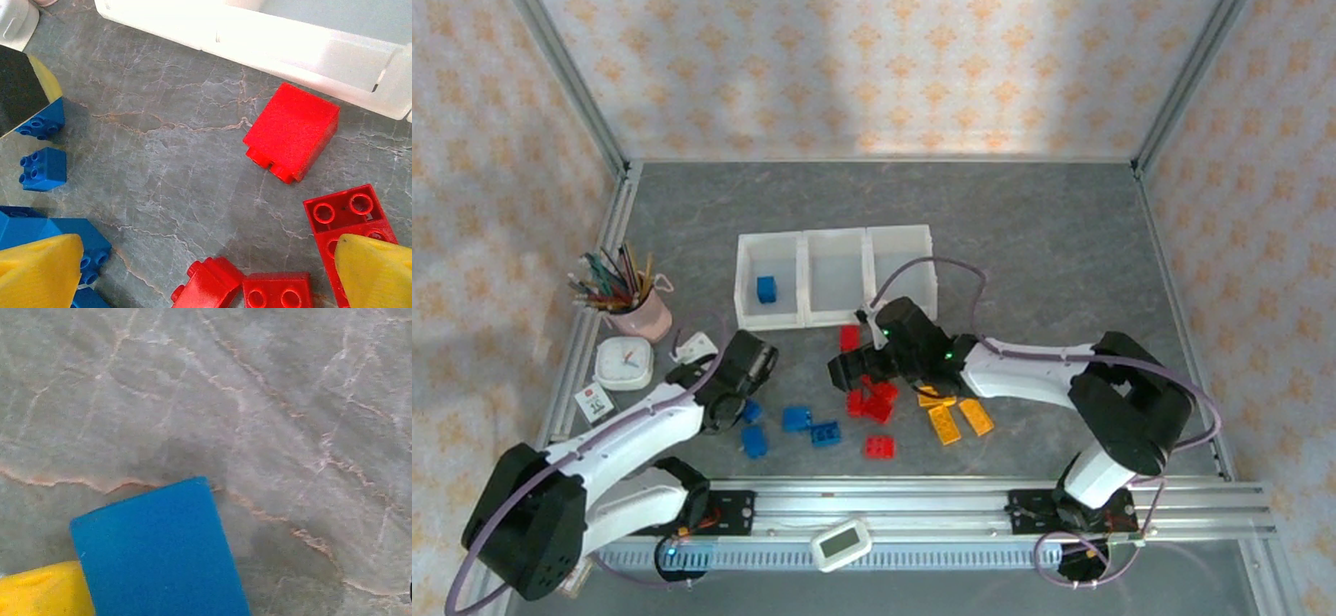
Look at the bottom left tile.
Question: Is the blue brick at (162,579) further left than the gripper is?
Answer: yep

